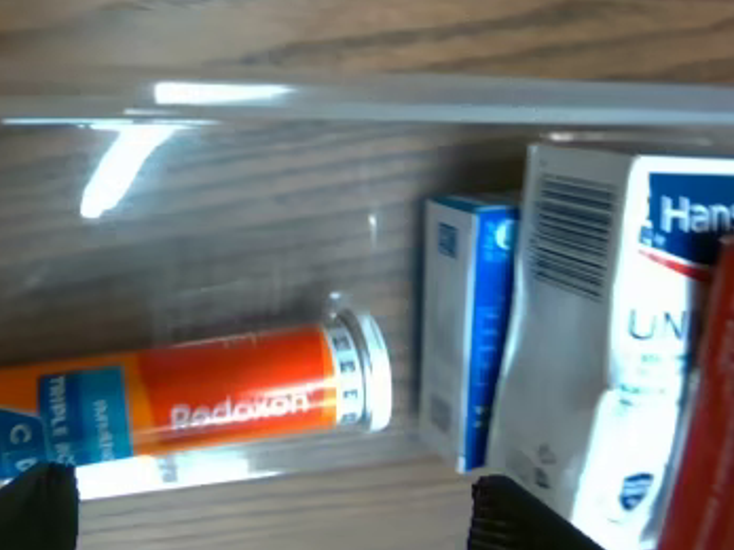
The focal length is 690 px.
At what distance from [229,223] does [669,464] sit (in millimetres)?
131

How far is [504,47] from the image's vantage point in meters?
0.221

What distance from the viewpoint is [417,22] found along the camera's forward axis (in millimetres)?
206

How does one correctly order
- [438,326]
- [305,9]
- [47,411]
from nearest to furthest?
[47,411] < [305,9] < [438,326]

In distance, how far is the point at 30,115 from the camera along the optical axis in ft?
0.542

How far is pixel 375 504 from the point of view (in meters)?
0.246

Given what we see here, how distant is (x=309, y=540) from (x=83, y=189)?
0.464ft

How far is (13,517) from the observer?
0.071m

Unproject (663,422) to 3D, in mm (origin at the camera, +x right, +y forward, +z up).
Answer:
(72, 181, -36)

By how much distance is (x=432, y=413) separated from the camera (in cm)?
23.2

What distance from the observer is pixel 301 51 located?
0.193 metres

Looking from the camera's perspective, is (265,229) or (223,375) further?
(265,229)

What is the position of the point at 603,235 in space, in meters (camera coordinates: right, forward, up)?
(0.055, 0.170, 0.009)

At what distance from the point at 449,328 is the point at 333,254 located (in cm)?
4.2

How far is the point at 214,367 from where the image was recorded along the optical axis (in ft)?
0.575

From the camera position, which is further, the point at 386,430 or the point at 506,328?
the point at 386,430

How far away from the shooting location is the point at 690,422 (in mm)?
178

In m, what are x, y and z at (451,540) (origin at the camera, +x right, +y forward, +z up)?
(0.031, 0.266, -0.099)

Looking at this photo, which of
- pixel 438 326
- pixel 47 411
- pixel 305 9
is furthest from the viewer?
pixel 438 326

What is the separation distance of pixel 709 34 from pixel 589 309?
13.9cm

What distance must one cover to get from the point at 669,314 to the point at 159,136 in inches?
5.34

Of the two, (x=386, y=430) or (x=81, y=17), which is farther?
(x=386, y=430)
